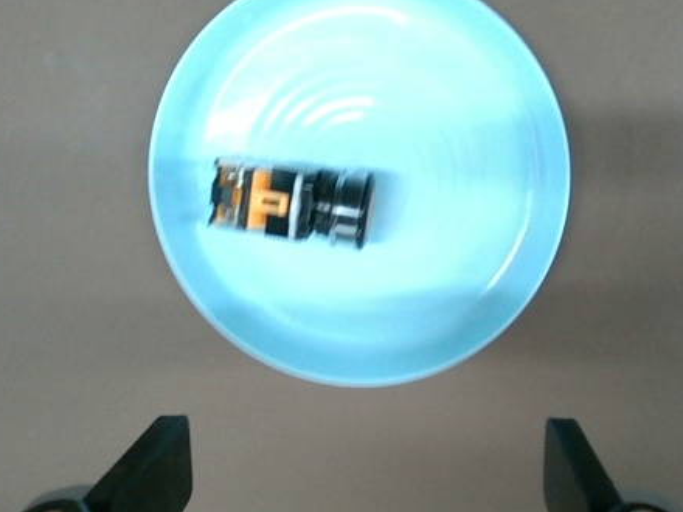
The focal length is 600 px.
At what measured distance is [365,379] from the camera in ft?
0.924

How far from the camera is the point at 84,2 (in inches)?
11.16

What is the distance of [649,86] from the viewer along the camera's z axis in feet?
0.828

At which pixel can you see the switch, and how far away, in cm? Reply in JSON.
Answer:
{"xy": [287, 200], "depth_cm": 25.1}

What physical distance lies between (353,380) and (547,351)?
94 mm

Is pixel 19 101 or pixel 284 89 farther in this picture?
pixel 19 101

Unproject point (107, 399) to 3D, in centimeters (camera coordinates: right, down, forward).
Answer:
(-11.8, 7.3, 32.4)

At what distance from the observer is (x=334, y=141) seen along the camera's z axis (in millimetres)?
274

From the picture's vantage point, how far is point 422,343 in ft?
0.933

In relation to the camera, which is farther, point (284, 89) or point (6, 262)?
point (6, 262)

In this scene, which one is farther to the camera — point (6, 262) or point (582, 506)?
point (6, 262)

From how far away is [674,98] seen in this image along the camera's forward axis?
252 mm

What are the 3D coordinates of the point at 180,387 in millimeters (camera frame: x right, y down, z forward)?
(-80, 66, 317)

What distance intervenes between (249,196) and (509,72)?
0.403ft

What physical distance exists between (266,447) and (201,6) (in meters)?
0.217

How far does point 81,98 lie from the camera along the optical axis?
0.293 m

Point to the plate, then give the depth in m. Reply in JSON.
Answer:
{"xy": [371, 31], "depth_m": 0.260}

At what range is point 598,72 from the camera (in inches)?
10.03

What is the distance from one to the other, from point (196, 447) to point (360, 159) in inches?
6.75
